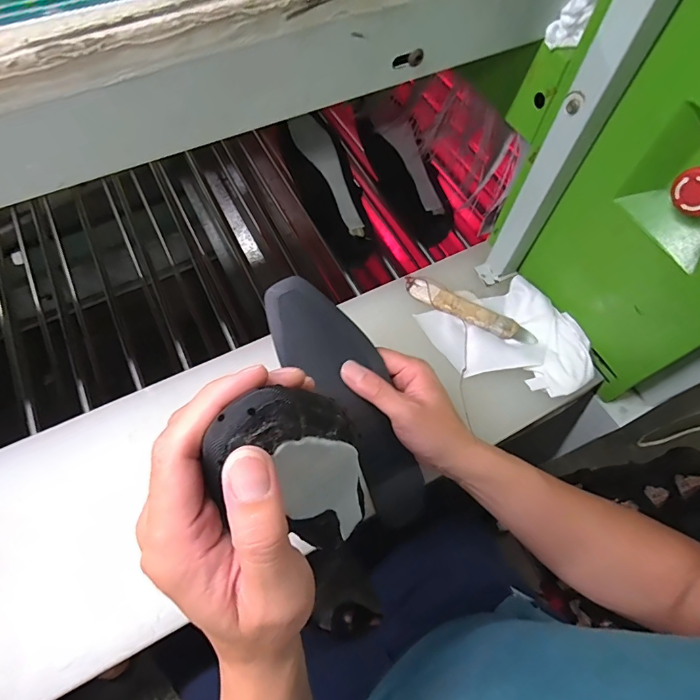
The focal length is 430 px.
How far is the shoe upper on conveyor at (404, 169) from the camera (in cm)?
68.6
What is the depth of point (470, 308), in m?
0.538
